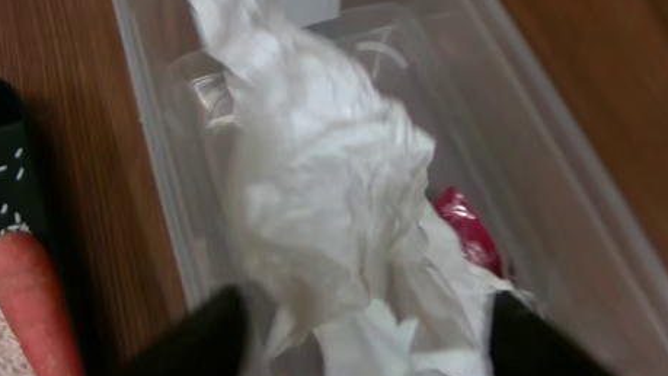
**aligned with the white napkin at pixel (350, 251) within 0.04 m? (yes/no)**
No.

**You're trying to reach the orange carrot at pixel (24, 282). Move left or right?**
Confirmed: left.

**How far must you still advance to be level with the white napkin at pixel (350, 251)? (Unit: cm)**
The white napkin at pixel (350, 251): 12 cm.

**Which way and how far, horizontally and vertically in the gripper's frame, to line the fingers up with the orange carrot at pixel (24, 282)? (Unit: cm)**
Go 18 cm left and 10 cm down.

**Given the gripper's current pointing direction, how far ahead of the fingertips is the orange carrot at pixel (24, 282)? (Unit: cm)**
11 cm ahead.

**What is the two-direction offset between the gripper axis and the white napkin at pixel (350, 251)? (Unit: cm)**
Move the gripper 1 cm left and 8 cm down.

